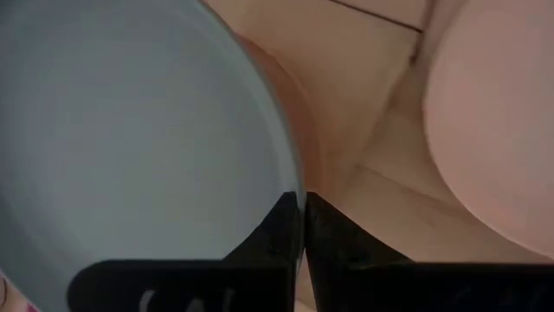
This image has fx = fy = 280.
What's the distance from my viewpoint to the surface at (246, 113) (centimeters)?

11.5 cm

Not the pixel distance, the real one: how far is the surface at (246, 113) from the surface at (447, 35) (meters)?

0.152 m

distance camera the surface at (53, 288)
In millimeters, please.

164 mm

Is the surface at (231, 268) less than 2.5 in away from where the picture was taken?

yes

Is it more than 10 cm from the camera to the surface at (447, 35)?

yes

